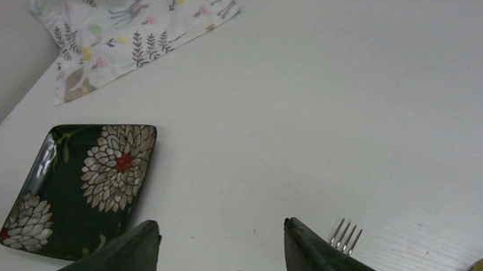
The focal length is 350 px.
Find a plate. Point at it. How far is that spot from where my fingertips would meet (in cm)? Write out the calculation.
Where the fingertips would meet: pixel (220, 227), depth ~ 14.9 cm
Plate: pixel (74, 205), depth ~ 46.7 cm
Ahead = object depth - fingertip depth = 46.7 - 14.9 = 31.8 cm
Right of the fingertips ~ -20.6 cm
Down from the fingertips ~ 1.2 cm
Straight-line distance = sqrt(ahead**2 + right**2 + down**2) = sqrt(31.8**2 + (-20.6)**2 + 1.2**2) = 37.9 cm
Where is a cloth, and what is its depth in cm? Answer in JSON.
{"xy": [113, 19], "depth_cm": 66.2}
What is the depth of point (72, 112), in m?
0.57
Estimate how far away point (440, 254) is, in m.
0.32
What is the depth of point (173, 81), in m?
0.53
